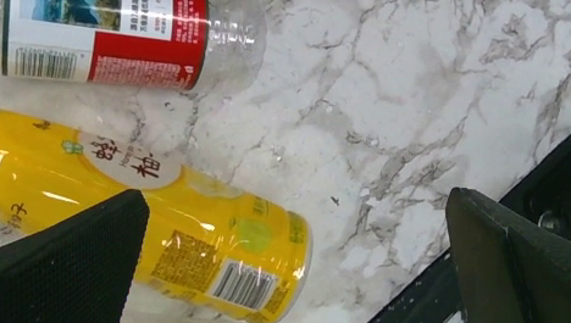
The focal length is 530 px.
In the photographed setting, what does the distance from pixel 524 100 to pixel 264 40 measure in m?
0.29

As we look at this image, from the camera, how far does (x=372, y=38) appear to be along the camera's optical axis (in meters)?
0.39

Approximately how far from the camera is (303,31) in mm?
366

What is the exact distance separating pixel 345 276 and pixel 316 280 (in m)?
0.03

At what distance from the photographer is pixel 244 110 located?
34.8cm

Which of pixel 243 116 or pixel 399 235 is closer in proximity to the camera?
pixel 243 116

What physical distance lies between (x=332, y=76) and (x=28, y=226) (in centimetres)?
21.6

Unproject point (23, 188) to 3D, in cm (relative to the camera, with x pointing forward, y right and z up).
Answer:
(24.7, -11.8, -1.2)

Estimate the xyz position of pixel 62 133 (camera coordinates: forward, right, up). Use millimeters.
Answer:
(264, -108, 14)

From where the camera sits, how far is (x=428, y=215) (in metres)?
0.42

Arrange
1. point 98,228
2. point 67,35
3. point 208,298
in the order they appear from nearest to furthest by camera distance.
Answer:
point 98,228 → point 67,35 → point 208,298

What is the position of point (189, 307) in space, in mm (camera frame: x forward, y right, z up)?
(334, -58, -90)

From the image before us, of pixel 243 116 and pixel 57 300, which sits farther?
pixel 243 116

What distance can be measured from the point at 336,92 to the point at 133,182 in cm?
17.1

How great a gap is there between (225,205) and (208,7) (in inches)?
4.03

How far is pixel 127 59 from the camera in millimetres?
261

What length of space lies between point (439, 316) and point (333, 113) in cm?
18.9

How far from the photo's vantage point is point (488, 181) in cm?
44.8

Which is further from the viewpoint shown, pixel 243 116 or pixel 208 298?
pixel 243 116

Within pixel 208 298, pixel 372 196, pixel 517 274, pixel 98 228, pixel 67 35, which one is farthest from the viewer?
pixel 372 196

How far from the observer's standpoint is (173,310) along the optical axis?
1.085 feet

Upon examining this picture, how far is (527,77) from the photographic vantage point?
0.47 meters

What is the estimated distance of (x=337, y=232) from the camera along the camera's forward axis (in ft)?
1.25
